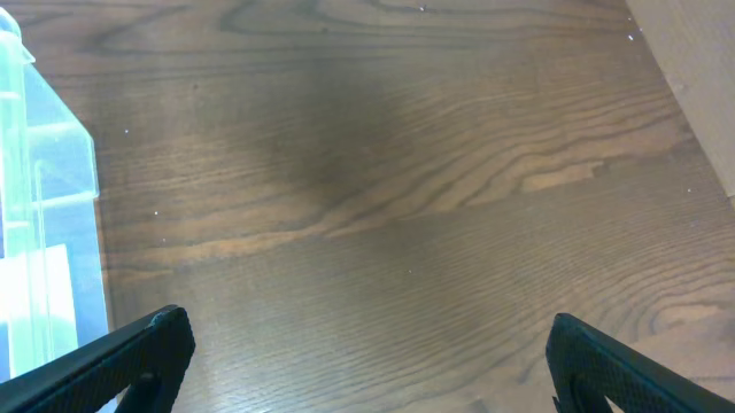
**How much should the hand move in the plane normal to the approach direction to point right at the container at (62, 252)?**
It's 258 mm left and 96 mm down.

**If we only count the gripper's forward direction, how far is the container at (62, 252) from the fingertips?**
Roughly 194 mm.

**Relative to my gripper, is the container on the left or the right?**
Looks like left.

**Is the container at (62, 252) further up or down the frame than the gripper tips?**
The container at (62, 252) is further up in the frame.

